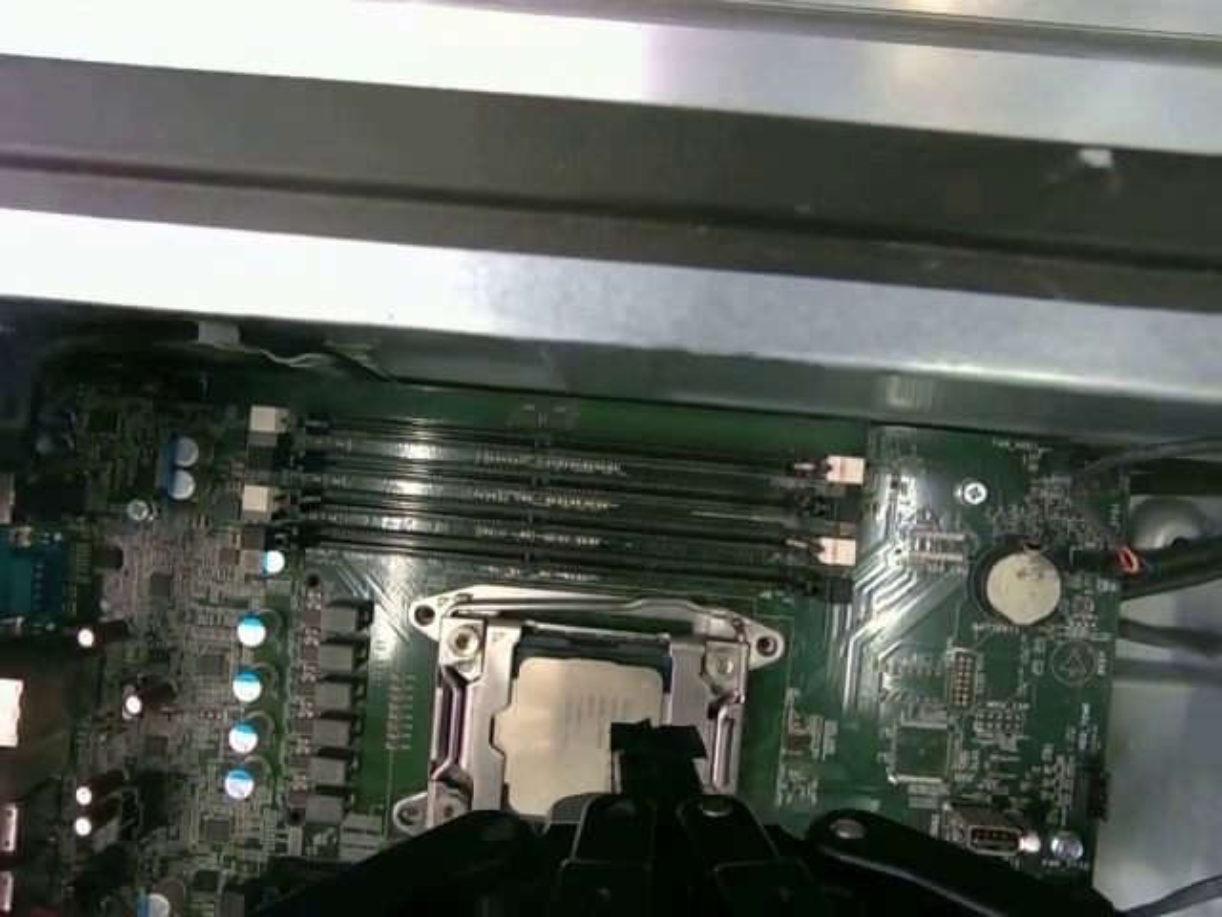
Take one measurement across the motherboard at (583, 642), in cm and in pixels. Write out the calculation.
Physical size ≈ 30.5 cm
Edges: (12, 642), (1114, 642)
Size in pixels = 1114 − 12 = 1102 px
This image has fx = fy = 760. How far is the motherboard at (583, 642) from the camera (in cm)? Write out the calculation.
Depth = focal length × physical size ÷ size in pixels = 760 × 30.5 ÷ 1102 = 21.0 cm
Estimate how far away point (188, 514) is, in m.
0.213
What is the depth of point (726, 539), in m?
0.208
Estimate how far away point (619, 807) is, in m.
0.115
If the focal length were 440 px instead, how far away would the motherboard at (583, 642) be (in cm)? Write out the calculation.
Depth = focal length × physical size ÷ size in pixels = 440 × 30.5 ÷ 1102 = 12.2 cm
